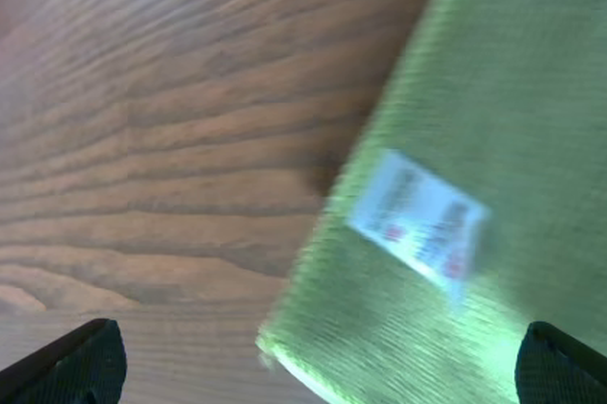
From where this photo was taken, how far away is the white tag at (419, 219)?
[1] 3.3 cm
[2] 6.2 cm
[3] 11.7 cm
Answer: [3]
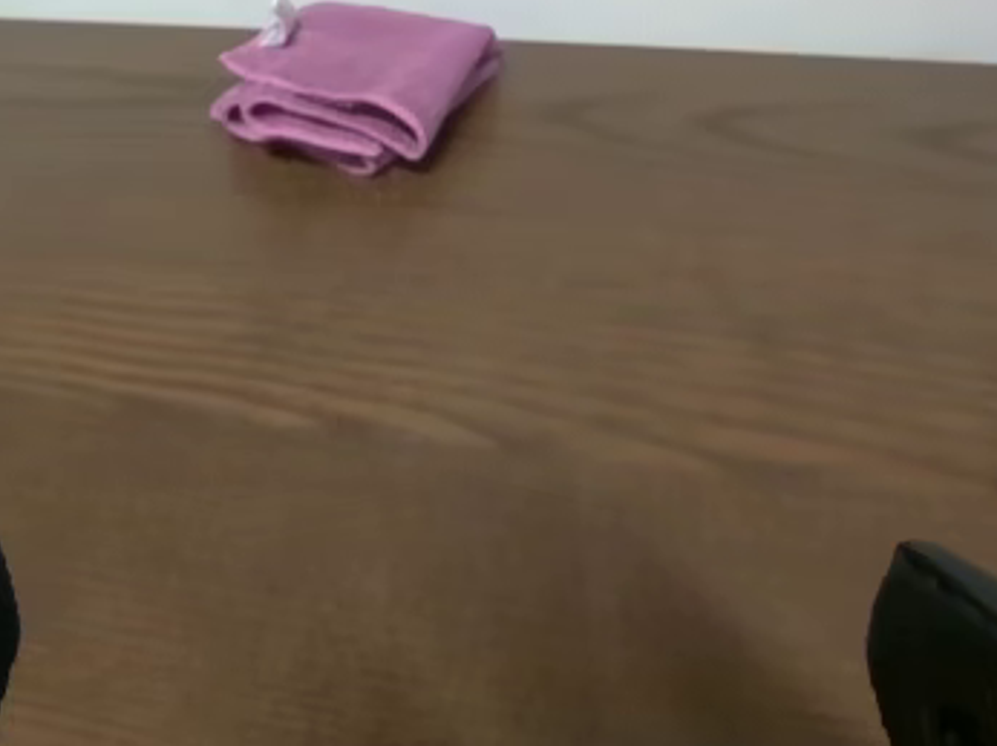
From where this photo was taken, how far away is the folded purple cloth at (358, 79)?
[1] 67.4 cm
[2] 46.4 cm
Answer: [2]
